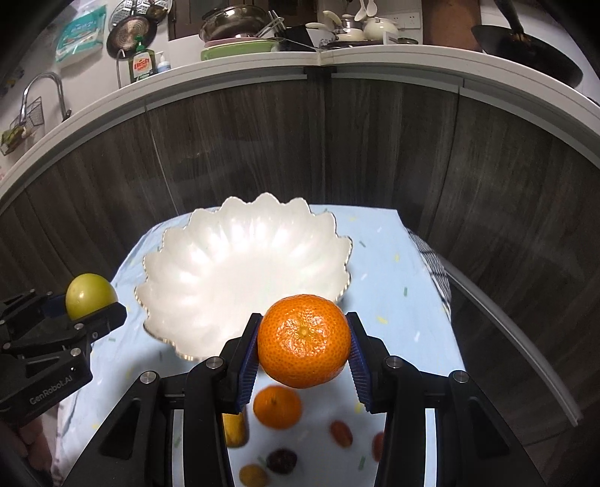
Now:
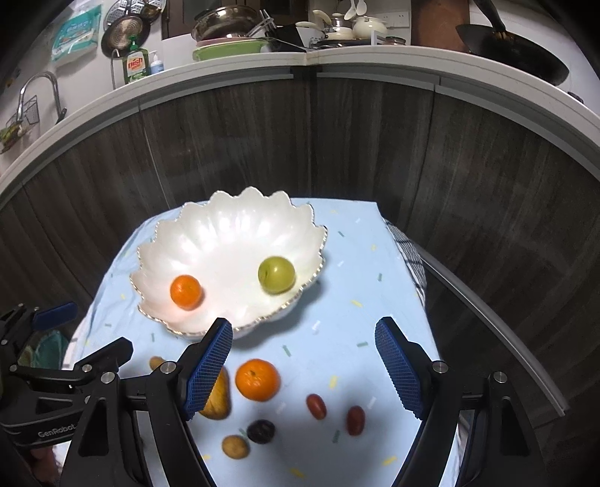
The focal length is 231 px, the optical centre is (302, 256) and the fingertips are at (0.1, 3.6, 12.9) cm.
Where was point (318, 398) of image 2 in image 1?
[343, 425]
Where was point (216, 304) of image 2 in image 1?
[229, 320]
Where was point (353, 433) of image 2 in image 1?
[378, 459]
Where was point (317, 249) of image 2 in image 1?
[342, 262]
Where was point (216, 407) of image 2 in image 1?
[232, 436]
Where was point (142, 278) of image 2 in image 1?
[148, 292]
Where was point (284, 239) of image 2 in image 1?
[303, 250]
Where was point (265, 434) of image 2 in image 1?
[286, 464]
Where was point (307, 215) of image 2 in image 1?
[328, 224]
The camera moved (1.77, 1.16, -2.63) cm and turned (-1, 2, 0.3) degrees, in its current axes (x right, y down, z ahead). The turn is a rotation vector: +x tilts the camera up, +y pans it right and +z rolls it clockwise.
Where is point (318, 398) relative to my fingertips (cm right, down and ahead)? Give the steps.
Match in image 1: (343, 425)
Lens distortion: too large to triangulate
Estimated depth ≈ 20.2 cm
Right of the camera ≈ 1.6 cm
Down from the camera ≈ 14.4 cm
From the fingertips = (right, down, depth) − fingertips = (1.6, 14.4, 20.2) − (0.1, 3.6, 12.9) = (1.5, 10.8, 7.3) cm
If I closed now, would that point be between the fingertips? no
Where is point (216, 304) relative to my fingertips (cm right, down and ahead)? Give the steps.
Match in image 1: (229, 320)
Lens distortion: too large to triangulate
Estimated depth ≈ 29.9 cm
Right of the camera ≈ -11.9 cm
Down from the camera ≈ 6.5 cm
From the fingertips = (right, down, depth) − fingertips = (-11.9, 6.5, 29.9) − (0.1, 3.6, 12.9) = (-12.0, 2.9, 17.0) cm
If I closed now, would that point be between the fingertips? no
